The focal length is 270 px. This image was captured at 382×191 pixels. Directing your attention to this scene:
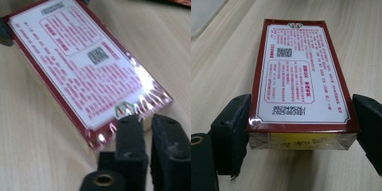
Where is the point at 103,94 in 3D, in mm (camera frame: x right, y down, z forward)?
(5, -1, 170)

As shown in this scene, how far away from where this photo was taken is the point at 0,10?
1.044 ft

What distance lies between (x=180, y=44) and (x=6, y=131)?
0.159 metres

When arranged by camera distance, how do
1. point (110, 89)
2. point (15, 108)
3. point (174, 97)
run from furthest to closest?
1. point (15, 108)
2. point (174, 97)
3. point (110, 89)

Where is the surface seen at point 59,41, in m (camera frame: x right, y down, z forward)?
(-0.024, -0.036, 0.188)

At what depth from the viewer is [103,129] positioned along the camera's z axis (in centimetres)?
16.0

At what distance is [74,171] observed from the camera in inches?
6.90

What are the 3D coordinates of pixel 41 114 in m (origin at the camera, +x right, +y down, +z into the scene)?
(-0.040, 0.015, 0.212)

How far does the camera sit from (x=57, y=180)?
0.570 ft

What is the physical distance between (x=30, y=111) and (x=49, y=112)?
1.6cm

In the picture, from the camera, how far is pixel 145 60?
0.229 metres

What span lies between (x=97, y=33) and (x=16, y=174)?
0.110 meters

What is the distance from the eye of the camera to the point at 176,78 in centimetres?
21.0

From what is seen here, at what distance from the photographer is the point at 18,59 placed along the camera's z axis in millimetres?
259

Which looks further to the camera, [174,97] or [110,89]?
[174,97]

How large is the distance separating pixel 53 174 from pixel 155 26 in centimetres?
16.3

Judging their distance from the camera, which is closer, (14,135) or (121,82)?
(121,82)

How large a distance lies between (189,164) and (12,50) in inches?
9.22

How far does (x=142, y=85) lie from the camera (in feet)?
0.568

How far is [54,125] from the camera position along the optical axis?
0.203m

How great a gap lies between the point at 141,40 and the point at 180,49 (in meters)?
0.036

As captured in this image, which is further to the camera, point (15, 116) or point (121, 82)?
point (15, 116)

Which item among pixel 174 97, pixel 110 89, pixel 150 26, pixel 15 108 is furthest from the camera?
pixel 150 26
